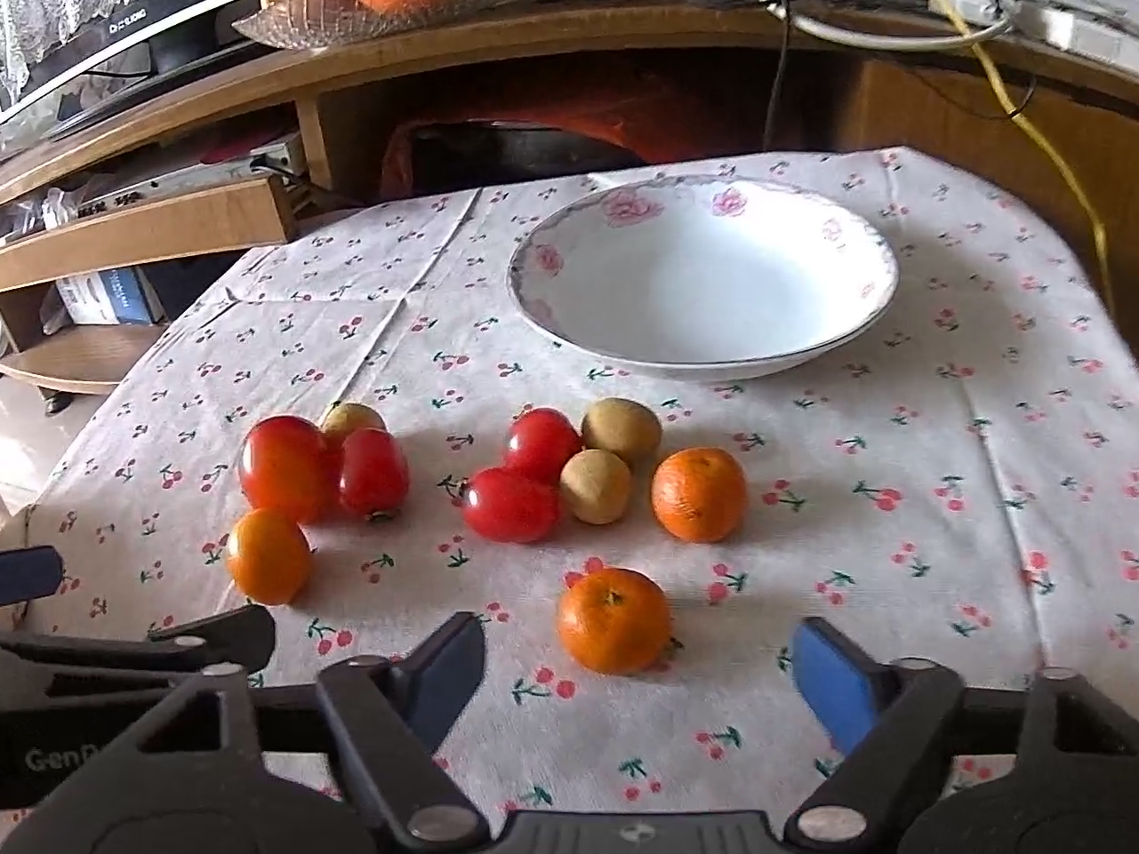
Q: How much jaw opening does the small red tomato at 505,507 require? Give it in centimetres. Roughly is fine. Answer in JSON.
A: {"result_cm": 3}
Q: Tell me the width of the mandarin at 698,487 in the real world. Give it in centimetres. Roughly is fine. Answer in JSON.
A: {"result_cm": 3}
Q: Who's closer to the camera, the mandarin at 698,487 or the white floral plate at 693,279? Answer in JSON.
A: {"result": "mandarin"}
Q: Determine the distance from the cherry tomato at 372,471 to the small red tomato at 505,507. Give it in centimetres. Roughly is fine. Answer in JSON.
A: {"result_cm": 6}
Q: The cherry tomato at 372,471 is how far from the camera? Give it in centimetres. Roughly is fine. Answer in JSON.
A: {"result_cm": 23}
